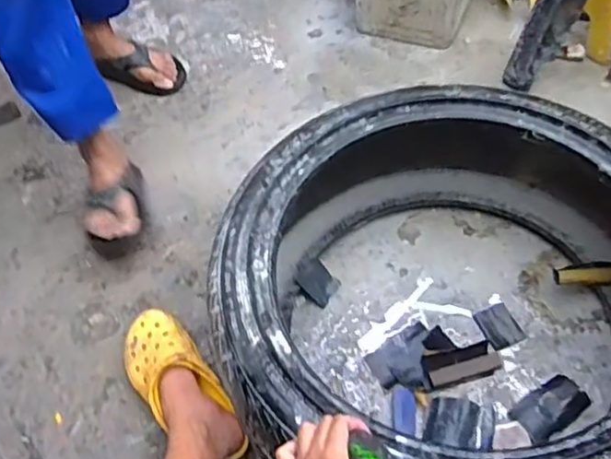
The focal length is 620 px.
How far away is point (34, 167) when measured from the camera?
1324mm

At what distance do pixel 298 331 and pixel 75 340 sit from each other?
37.1 centimetres

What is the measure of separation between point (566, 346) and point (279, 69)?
86.4cm

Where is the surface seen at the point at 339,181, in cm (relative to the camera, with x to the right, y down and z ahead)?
(6.9, -9.6, 122.6)

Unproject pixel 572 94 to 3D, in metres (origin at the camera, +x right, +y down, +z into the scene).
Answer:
(0.576, -0.291, 1.301)

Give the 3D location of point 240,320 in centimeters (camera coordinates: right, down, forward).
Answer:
(-7.8, 10.9, 76.3)

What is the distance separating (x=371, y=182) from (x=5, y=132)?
0.811m

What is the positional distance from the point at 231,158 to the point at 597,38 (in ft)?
2.761

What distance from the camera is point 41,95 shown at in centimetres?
103.6

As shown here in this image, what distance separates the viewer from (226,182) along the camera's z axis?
1.252 m

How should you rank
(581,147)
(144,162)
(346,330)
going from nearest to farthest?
(581,147) < (346,330) < (144,162)

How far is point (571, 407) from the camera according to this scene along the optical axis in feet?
2.946

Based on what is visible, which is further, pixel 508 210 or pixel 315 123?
pixel 508 210

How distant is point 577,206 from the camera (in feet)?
3.547

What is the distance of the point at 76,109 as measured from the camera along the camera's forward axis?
3.490 feet

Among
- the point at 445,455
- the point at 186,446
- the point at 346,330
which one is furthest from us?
the point at 346,330

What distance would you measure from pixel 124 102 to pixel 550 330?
1.001 m

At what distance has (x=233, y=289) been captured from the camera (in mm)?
792

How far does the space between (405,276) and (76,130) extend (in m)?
0.614

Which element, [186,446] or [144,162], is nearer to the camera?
[186,446]

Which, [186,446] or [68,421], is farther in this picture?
[68,421]

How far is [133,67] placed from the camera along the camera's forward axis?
1405 mm

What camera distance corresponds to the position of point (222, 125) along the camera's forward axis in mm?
1349
